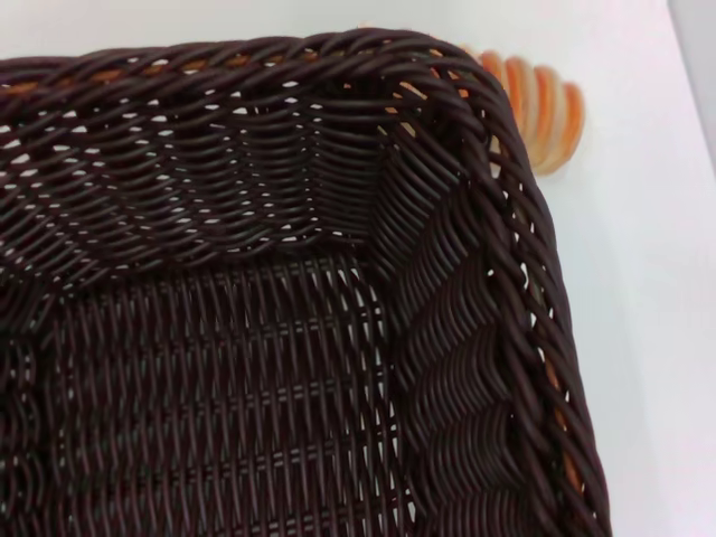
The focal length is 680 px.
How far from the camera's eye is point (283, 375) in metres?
0.345

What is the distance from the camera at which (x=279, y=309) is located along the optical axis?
1.165ft

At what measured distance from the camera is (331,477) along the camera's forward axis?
334mm

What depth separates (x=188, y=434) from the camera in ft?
1.091

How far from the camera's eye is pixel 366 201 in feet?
1.084

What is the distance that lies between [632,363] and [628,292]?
4.1cm

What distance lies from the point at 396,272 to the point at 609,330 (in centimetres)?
13.3

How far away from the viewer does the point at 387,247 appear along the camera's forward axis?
1.113ft

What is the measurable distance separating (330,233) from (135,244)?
0.098 m

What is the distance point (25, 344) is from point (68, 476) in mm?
67

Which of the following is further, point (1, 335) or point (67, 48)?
point (67, 48)

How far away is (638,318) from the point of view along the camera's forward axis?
15.27 inches

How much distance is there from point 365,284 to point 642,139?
0.209 meters

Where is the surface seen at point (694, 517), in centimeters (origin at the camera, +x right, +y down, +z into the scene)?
(17.0, 12.8, 35.4)

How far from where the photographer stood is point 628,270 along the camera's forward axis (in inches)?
15.61

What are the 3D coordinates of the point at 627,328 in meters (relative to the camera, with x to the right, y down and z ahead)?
(0.147, 0.033, 0.385)

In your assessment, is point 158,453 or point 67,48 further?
point 67,48

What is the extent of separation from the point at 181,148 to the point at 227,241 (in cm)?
8.1

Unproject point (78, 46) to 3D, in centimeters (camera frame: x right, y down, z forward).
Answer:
(-17.0, -13.3, 40.6)

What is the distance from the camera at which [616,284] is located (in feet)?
1.286

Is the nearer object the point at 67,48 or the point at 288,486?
the point at 288,486
